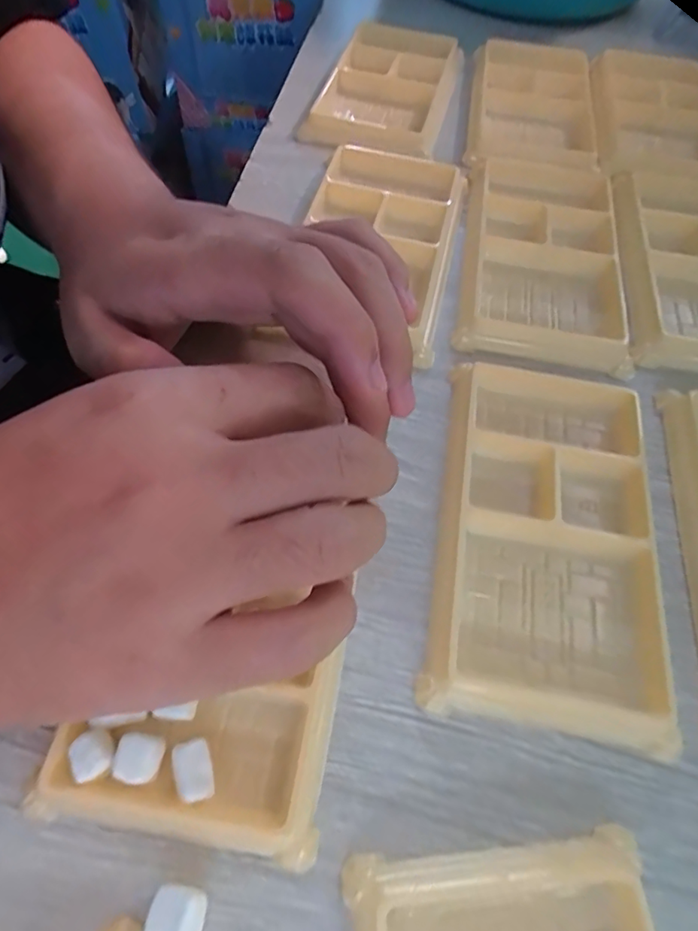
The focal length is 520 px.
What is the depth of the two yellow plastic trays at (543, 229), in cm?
28.3
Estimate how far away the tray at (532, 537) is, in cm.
18.8
